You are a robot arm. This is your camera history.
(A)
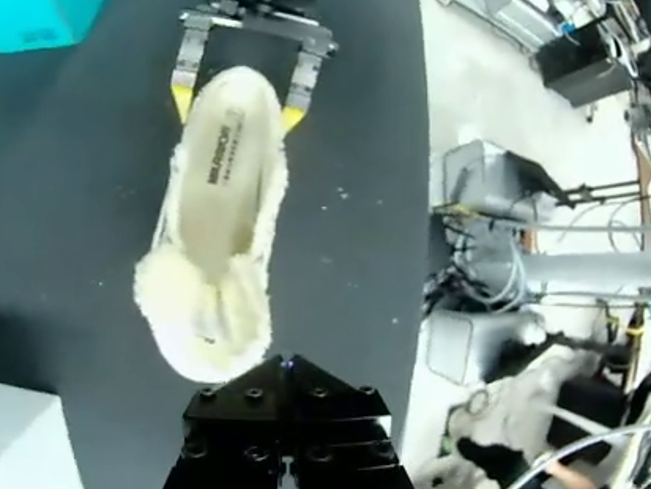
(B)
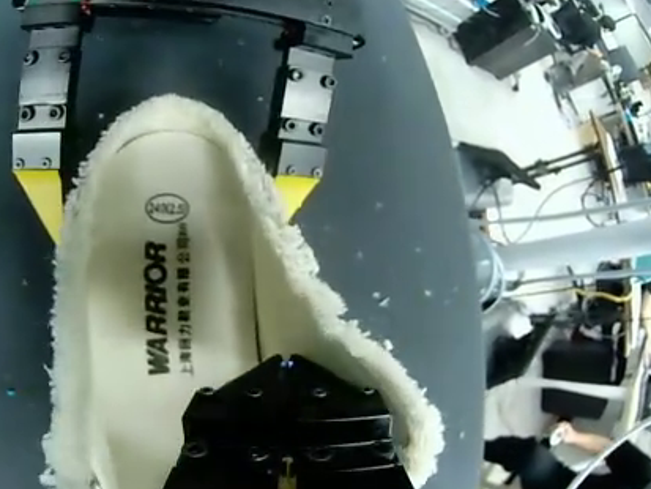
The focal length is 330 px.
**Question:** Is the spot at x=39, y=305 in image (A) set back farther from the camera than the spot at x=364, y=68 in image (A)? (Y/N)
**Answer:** N

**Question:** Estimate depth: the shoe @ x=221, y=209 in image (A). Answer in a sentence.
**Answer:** In camera coordinates, the shoe @ x=221, y=209 in image (A) has a depth of 10.8 in.

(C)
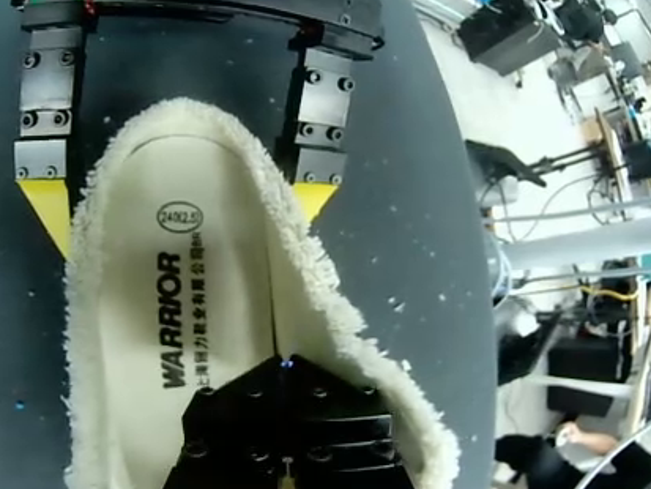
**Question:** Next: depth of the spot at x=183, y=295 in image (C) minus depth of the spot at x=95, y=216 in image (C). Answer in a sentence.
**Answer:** From the viewpoint, the spot at x=183, y=295 in image (C) is farther than the spot at x=95, y=216 in image (C) by approximately 0.9 in.

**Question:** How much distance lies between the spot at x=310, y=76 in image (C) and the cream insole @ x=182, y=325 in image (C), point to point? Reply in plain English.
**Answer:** Straight-line distance, the spot at x=310, y=76 in image (C) to the cream insole @ x=182, y=325 in image (C): 4.0 in.

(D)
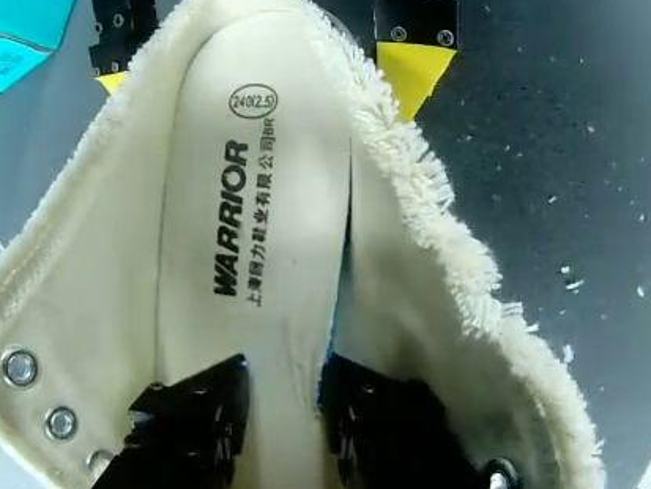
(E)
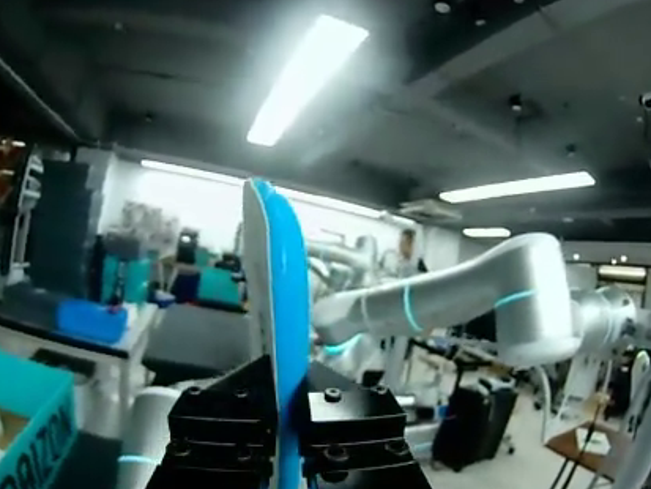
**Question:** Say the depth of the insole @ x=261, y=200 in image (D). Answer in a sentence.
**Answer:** The distance between the lens and the insole @ x=261, y=200 in image (D) is 4.0 in.

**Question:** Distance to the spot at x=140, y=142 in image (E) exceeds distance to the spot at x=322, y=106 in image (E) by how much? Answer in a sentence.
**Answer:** Along the optical axis, the spot at x=140, y=142 in image (E) is offset behind the spot at x=322, y=106 in image (E) by 38.1 in.

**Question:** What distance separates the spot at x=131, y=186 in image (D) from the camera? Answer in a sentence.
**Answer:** From where the picture was taken, the spot at x=131, y=186 in image (D) is about 3.5 in away.

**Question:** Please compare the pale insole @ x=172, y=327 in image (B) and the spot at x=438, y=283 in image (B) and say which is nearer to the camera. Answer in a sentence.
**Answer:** Comparing the pale insole @ x=172, y=327 in image (B) and the spot at x=438, y=283 in image (B), the smaller distance from the camera belongs to the pale insole @ x=172, y=327 in image (B).

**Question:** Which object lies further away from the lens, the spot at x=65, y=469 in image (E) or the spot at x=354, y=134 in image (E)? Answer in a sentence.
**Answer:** As for the spot at x=65, y=469 in image (E) and the spot at x=354, y=134 in image (E), the farther away is the spot at x=354, y=134 in image (E).

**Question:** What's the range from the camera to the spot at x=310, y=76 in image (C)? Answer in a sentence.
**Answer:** The distance from the camera to the spot at x=310, y=76 in image (C) is 4.3 in.

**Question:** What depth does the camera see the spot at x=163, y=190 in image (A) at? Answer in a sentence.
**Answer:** The range from the camera to the spot at x=163, y=190 in image (A) is 10.6 in.

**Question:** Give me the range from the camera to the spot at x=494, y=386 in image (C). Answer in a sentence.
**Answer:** The spot at x=494, y=386 in image (C) appears at a camera distance of 9.8 in.

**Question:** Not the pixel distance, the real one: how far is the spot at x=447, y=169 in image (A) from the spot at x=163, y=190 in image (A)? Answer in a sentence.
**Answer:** The actual distance between the spot at x=447, y=169 in image (A) and the spot at x=163, y=190 in image (A) is close to 39.7 in.

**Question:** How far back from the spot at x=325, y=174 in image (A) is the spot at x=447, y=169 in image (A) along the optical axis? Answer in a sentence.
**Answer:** The extra depth of the spot at x=447, y=169 in image (A) over the spot at x=325, y=174 in image (A) is 29.6 in.

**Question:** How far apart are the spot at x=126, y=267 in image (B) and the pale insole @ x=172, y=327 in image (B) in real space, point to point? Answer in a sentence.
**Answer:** In the real scene, the spot at x=126, y=267 in image (B) and the pale insole @ x=172, y=327 in image (B) are separated by 1.1 in, point to point.

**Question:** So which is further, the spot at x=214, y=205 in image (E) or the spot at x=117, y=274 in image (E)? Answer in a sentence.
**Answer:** Depth comparison of the spot at x=214, y=205 in image (E) and the spot at x=117, y=274 in image (E): the farther is the spot at x=214, y=205 in image (E).

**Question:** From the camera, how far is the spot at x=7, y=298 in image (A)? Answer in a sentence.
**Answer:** The spot at x=7, y=298 in image (A) has a depth from the camera of 8.1 in.

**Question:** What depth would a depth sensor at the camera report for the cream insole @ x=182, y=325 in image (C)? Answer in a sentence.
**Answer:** The camera sees the cream insole @ x=182, y=325 in image (C) at a depth of 4.3 in.

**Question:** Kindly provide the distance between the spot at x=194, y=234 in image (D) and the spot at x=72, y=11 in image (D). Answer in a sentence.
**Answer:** The actual distance between the spot at x=194, y=234 in image (D) and the spot at x=72, y=11 in image (D) is close to 8.3 in.

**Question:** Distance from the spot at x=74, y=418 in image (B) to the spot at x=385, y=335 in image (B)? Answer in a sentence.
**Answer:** The spot at x=385, y=335 in image (B) and the spot at x=74, y=418 in image (B) sit about 6.7 in from each other.

